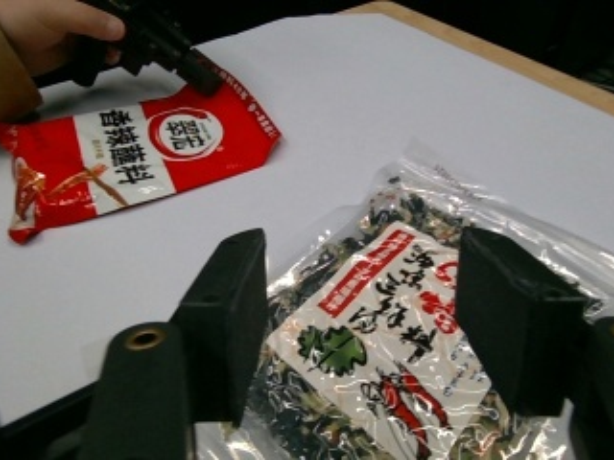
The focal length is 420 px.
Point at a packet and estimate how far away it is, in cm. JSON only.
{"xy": [100, 161], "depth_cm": 33.7}
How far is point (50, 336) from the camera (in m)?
0.243
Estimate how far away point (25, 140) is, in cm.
34.2
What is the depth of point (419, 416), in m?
0.189
